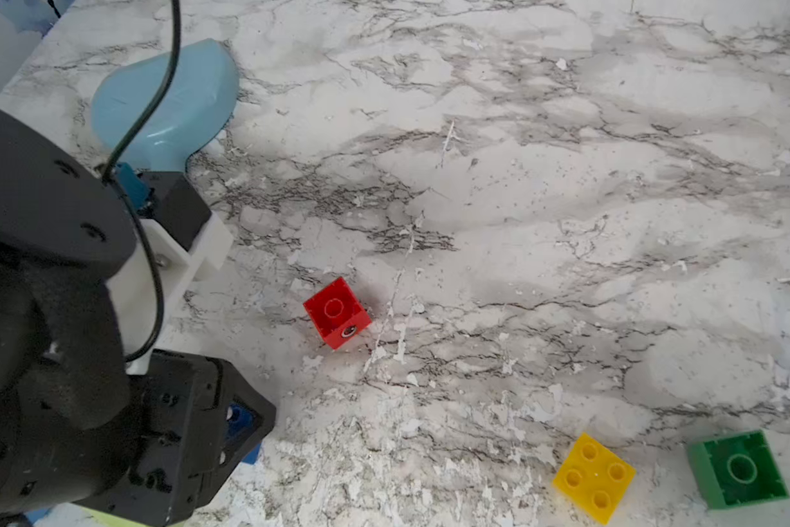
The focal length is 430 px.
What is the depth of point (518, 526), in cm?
24.3
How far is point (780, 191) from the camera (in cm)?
29.4
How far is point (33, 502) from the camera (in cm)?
14.5
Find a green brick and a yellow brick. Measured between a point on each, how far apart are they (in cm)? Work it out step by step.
Green brick: at (738, 467), depth ~ 22.2 cm
Yellow brick: at (595, 478), depth ~ 22.8 cm
Difference across the image ~ 7.2 cm
Depth difference = 22.8 - 22.2 = 0.6 cm
Total distance = sqrt(difference across the image**2 + depth difference**2) = sqrt(7.2**2 + 0.6**2) = 7.2 cm
